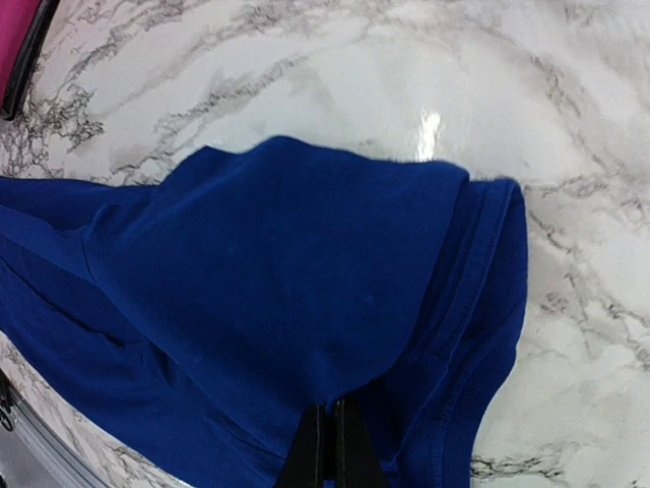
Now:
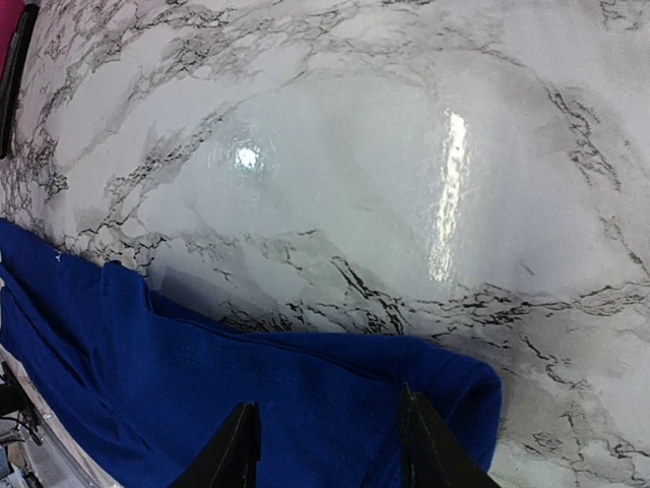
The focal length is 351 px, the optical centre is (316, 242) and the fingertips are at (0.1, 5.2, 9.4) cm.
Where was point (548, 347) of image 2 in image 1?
[546, 220]
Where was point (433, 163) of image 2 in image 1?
[457, 96]
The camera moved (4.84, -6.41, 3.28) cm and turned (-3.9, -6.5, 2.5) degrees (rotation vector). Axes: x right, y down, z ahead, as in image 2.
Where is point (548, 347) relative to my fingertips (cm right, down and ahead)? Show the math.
Match in image 1: (546, 220)
Lens distortion: too large to triangulate
Depth ~ 10.2 cm
Right of the camera ~ 8.3 cm
Down from the camera ~ 3.7 cm
Offset = (right, down, depth) - fingertips = (8.3, 3.7, 10.2) - (0.1, 5.2, 9.4) = (8.2, -1.5, 0.8) cm
Would closing now pinch that exact spot? no
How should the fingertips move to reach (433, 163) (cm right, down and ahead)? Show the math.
Match in image 1: (457, 96)
Lens distortion: too large to triangulate
Depth ~ 11.8 cm
Right of the camera ~ 4.1 cm
Down from the camera ~ -2.8 cm
Offset = (right, down, depth) - fingertips = (4.1, -2.8, 11.8) - (0.1, 5.2, 9.4) = (4.0, -8.0, 2.4) cm
Would closing now pinch that exact spot? no
